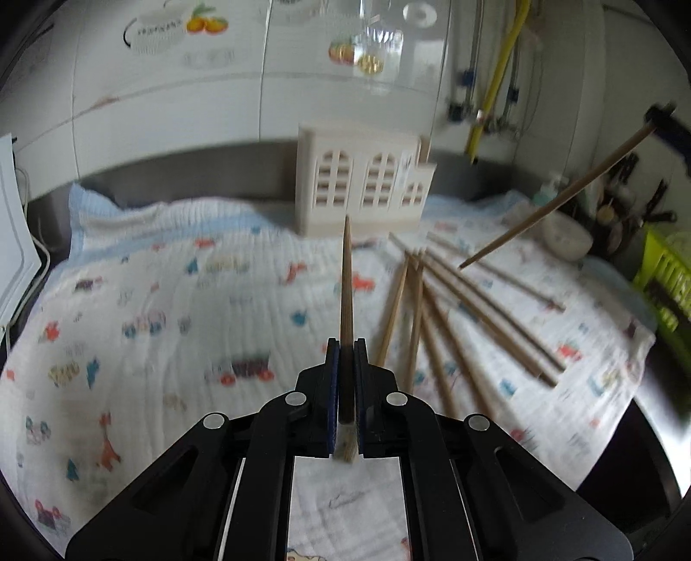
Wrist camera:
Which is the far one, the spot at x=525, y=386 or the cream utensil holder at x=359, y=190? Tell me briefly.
The cream utensil holder at x=359, y=190 sits farther back.
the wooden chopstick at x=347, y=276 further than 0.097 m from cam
yes
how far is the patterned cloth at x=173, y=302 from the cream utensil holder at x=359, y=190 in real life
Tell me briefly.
It's about 0.253 m.
